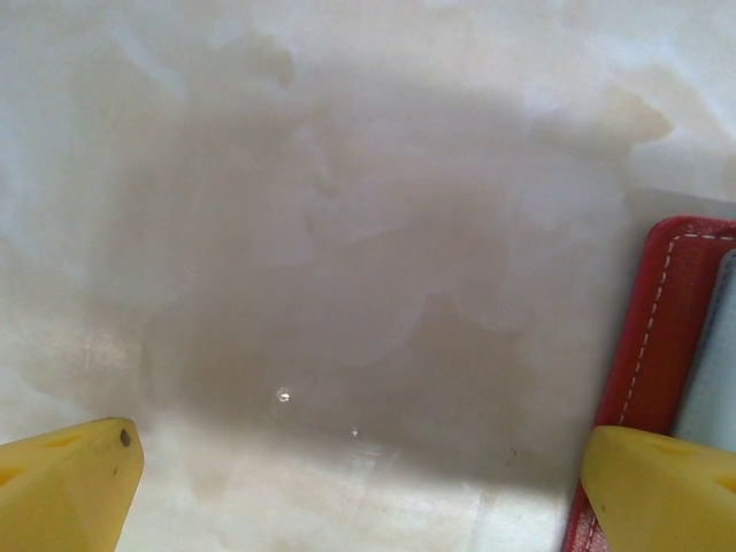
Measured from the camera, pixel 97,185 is 92 millimetres away.
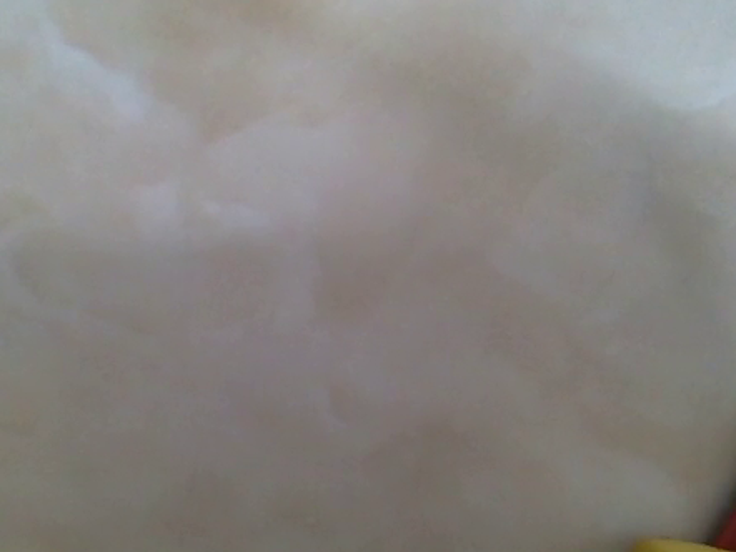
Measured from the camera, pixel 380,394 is 83 millimetres away.
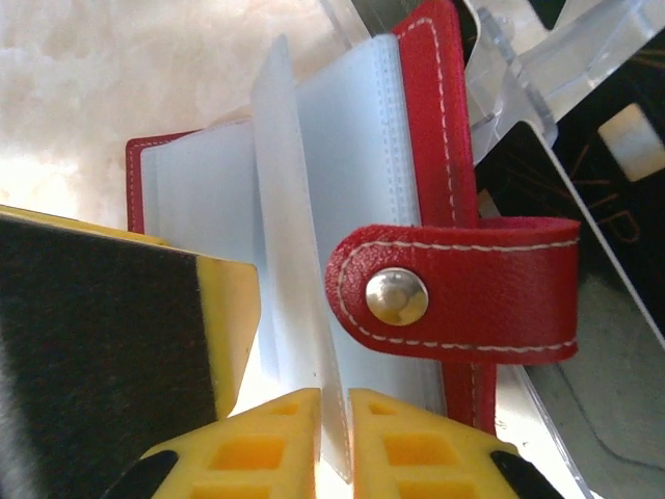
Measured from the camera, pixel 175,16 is 165 millimetres away.
